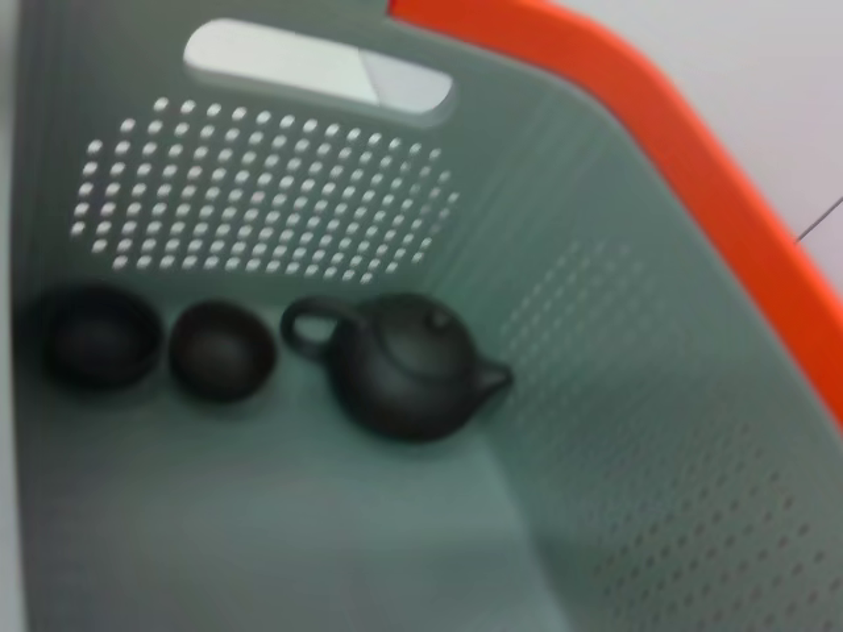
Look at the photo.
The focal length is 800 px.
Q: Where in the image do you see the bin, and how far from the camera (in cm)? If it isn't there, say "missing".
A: <264, 184>, 34.7cm
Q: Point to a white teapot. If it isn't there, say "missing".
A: missing
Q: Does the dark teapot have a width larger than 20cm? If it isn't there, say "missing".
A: No.
